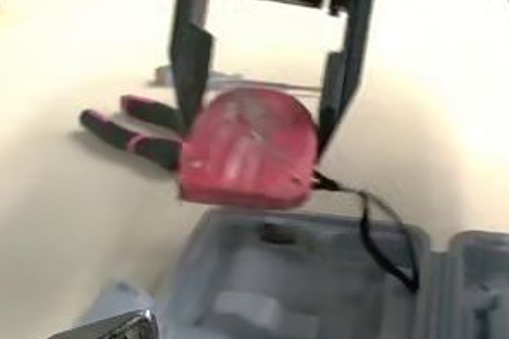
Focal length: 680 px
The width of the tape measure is 5.9 cm.
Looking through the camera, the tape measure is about 29.2 cm away.
